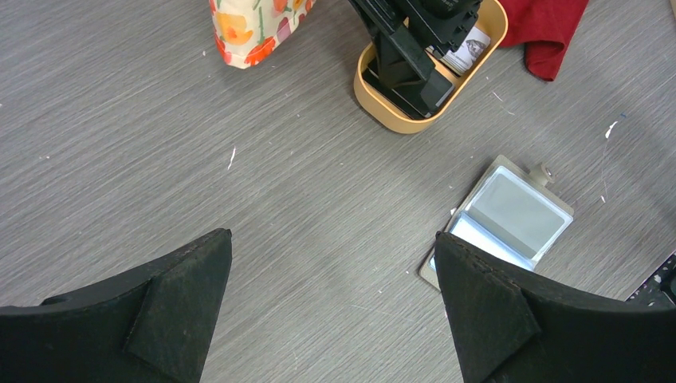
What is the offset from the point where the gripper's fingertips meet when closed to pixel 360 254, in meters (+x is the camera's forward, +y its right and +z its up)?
(0.202, 0.026, -0.043)

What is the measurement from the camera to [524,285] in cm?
8.2

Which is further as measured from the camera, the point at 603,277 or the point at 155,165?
the point at 603,277

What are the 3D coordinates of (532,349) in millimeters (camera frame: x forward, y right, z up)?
(74, 42, -34)

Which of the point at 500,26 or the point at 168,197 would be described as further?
the point at 500,26

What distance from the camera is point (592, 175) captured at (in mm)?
399

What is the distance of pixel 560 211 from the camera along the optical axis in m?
0.35

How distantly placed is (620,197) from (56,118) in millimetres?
620

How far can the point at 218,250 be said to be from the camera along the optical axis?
5.14 inches

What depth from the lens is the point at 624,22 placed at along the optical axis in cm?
44.7

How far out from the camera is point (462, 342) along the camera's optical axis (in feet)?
0.37

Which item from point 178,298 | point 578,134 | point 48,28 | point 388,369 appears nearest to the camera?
point 178,298

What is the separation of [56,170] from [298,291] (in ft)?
0.86

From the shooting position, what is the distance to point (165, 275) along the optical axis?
9.1 cm

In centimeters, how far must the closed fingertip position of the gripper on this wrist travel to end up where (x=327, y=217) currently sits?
20.5

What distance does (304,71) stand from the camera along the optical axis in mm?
382

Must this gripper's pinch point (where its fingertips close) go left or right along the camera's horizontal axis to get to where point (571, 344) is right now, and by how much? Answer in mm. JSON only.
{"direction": "right", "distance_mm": 45}

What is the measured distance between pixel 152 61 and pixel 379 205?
0.29 metres

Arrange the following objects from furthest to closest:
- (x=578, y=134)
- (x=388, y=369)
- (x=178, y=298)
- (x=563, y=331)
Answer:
(x=578, y=134), (x=388, y=369), (x=178, y=298), (x=563, y=331)

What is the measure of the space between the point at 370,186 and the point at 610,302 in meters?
0.30

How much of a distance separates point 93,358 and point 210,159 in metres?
0.31

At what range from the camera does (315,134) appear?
37.0 centimetres

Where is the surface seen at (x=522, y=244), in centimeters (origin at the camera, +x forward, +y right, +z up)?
(36.1, 19.5, -5.4)

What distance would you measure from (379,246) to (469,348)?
246mm

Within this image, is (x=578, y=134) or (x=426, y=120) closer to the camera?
(x=426, y=120)

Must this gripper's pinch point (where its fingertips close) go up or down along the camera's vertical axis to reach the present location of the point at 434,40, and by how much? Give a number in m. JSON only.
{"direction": "up", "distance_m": 0.146}

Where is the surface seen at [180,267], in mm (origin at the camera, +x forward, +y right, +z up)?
(100, -46, -21)
